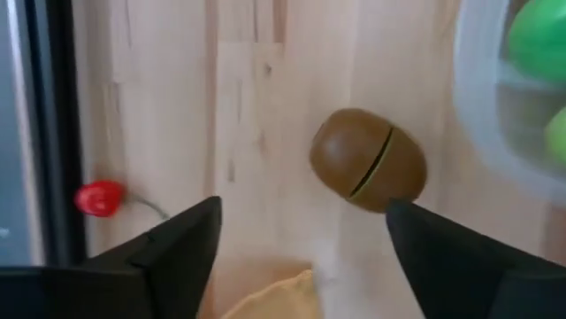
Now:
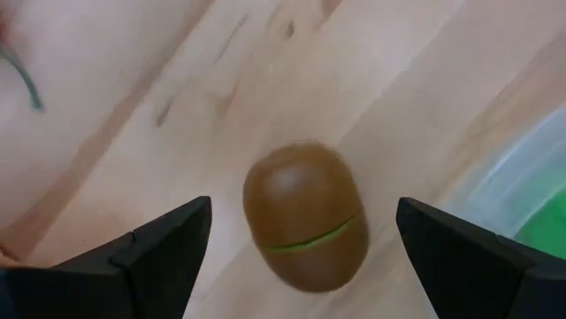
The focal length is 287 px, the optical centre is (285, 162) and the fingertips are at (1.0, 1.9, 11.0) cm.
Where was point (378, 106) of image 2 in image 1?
[358, 65]
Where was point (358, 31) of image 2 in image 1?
[308, 36]
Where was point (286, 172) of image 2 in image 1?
[329, 141]
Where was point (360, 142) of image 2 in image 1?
[364, 92]
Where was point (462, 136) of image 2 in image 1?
[433, 39]
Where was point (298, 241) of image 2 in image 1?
[364, 175]
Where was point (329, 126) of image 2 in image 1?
[335, 98]
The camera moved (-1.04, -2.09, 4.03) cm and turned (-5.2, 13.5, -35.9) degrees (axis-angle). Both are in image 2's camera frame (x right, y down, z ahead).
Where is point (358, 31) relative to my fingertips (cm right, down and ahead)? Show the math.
Same point in image 1: (308, 36)
Lens distortion: small
With the camera's turn undone = (308, 36) rotated by (5.2, -13.5, 35.9) degrees = (323, 27)
Shift in x = 323 − 358 = -35 px
Pixels from centre = 323 − 285 = 38 px
Depth = (focal length × move right − pixels from centre × move ahead) ÷ shift = (287 × (-1.04) − 38 × 4.03) ÷ (-35) = (-298.48 − 153.14) ÷ (-35) = -451.62 ÷ (-35) = 12.9 cm
Right of the camera = (x − centre x) × depth ÷ focal length = (358 − 285) × 12.9 ÷ 287 = 3.3 cm
Down from the camera = (y − centre y) × depth ÷ focal length = (31 − 162) × 12.9 ÷ 287 = -5.9 cm
From the fingertips = (right, down, depth) − fingertips = (3.3, -5.9, 12.9) − (1.0, 1.9, 11.0) = (2.3, -7.8, 1.9) cm
If I closed now, would that point be between the fingertips? no
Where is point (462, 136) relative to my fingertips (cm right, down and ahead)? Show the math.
Same point in image 1: (433, 39)
Lens distortion: small
With the camera's turn undone = (433, 39) rotated by (5.2, -13.5, 35.9) degrees = (408, 107)
Shift in x = 408 − 462 = -54 px
Pixels from centre = 408 − 285 = 123 px
Depth = (focal length × move right − pixels from centre × move ahead) ÷ shift = (287 × (-1.04) − 123 × 4.03) ÷ (-54) = (-298.48 − 495.69) ÷ (-54) = -794.17 ÷ (-54) = 14.7 cm
Right of the camera = (x − centre x) × depth ÷ focal length = (462 − 285) × 14.7 ÷ 287 = 9.1 cm
Down from the camera = (y − centre y) × depth ÷ focal length = (136 − 162) × 14.7 ÷ 287 = -1.3 cm
From the fingertips = (right, down, depth) − fingertips = (9.1, -1.3, 14.7) − (1.0, 1.9, 11.0) = (8.1, -3.2, 3.7) cm
If I closed now, would that point be between the fingertips? no
